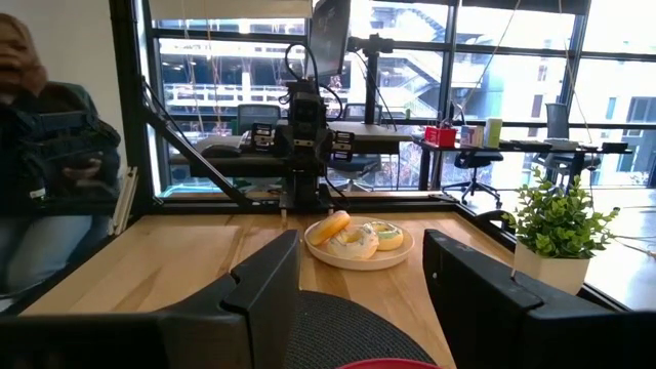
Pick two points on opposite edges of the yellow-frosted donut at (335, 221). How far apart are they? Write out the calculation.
True size: about 8.2 cm
Edge pixels: (309, 241), (348, 213)
Size in the image = sqrt((348 - 309)^2 + (241 - 213)^2) = 48 px
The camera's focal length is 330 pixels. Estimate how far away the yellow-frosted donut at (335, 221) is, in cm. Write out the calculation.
Distance from the camera = focal length * true size / size in the image = 330 * 8.2 / 48 = 56.4 cm
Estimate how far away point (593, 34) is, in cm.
341.8
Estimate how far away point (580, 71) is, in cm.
348.1
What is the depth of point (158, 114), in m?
0.70
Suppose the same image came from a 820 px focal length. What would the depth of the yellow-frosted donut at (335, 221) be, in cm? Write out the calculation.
Distance from the camera = focal length * true size / size in the image = 820 * 8.2 / 48 = 140.1 cm
